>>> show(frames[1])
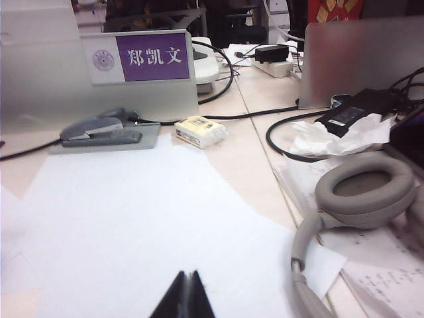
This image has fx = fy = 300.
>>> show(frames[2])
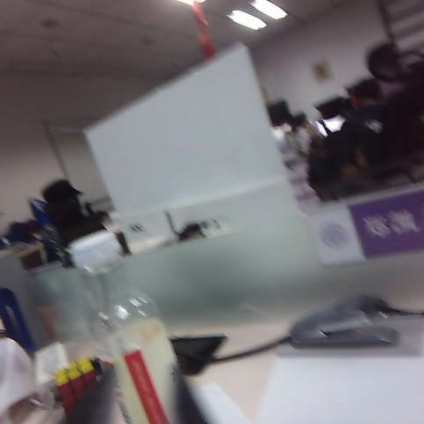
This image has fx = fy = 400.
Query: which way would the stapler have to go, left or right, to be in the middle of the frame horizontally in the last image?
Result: left
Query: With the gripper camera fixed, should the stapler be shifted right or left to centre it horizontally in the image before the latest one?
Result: right
